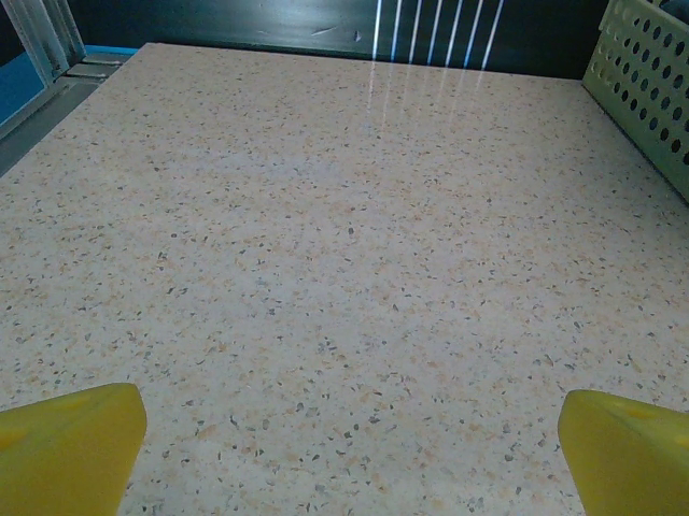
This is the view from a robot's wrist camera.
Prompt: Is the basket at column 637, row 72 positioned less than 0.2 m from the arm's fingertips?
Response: No.

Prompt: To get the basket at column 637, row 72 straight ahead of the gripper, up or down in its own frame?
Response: Up.

